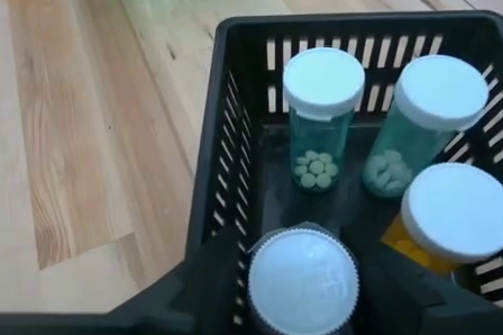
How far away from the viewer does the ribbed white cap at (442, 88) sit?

About 12.0 cm

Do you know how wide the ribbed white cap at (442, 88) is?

About 2.7 cm

